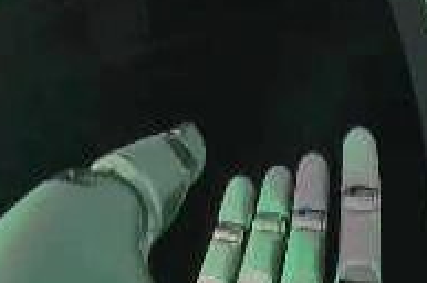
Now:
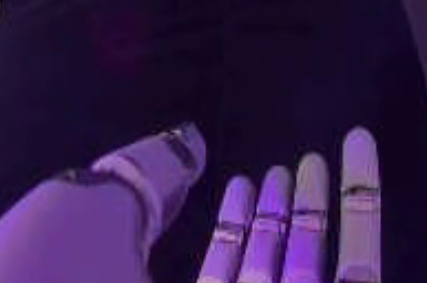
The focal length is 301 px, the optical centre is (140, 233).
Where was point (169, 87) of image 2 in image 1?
[162, 86]
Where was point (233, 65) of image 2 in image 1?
[226, 65]
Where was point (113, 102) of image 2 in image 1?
[108, 101]
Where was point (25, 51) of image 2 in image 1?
[19, 50]
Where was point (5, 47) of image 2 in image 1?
[0, 46]
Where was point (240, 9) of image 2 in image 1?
[233, 11]
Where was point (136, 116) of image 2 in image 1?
[130, 114]
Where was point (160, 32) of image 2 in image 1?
[154, 32]
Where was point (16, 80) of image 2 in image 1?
[11, 79]
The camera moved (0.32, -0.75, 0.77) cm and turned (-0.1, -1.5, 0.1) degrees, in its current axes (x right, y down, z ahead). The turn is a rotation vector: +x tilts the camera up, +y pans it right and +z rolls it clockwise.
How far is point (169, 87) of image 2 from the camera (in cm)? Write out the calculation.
In image 1: (162, 86)
Lens distortion: too large to triangulate
Depth ≈ 71.2 cm
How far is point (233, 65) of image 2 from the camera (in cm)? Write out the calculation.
In image 1: (226, 65)
Lens distortion: too large to triangulate
Depth ≈ 64.9 cm
